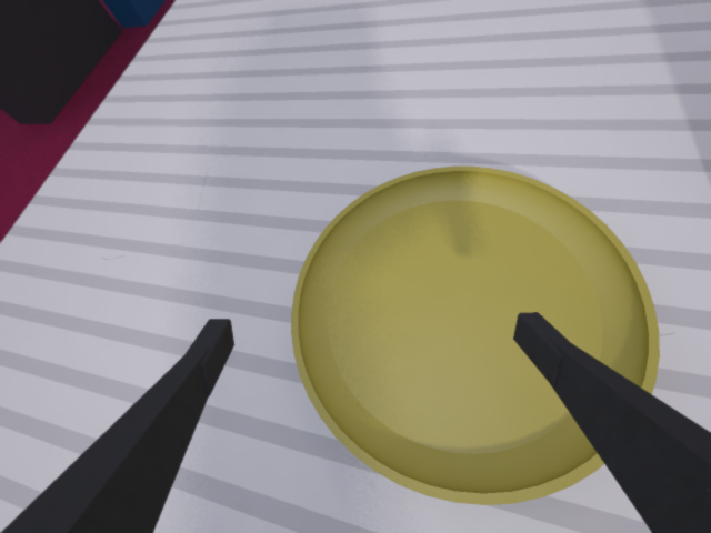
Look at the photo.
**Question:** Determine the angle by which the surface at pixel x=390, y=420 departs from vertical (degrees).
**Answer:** 90°.

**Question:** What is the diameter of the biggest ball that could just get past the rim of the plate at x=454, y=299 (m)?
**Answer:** 0.130 m.

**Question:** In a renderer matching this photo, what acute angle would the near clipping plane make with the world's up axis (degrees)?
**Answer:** 61°.

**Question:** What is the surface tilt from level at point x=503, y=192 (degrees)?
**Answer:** 30°.

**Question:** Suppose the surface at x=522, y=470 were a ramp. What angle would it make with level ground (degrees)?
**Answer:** 31°.

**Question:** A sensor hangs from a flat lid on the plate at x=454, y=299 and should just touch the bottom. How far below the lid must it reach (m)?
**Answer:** 0.008 m.

